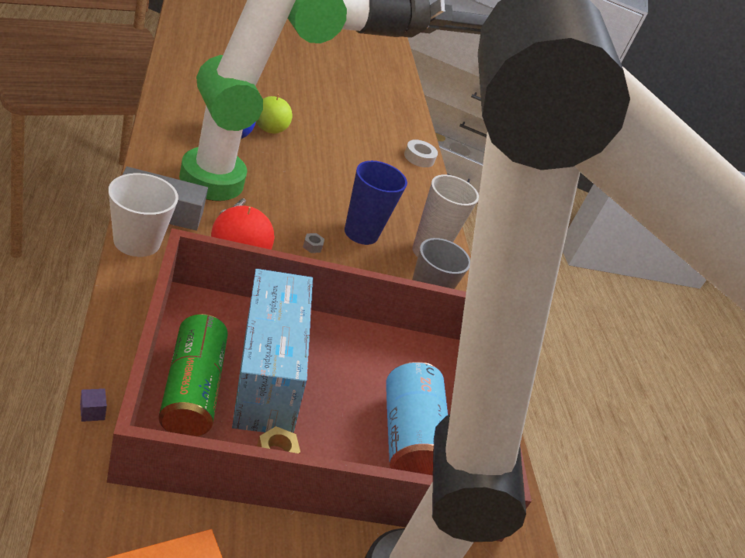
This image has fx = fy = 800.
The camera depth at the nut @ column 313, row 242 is 110.8cm.
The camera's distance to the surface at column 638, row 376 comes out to 245.5cm.
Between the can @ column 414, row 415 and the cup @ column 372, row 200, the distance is 35.4cm.
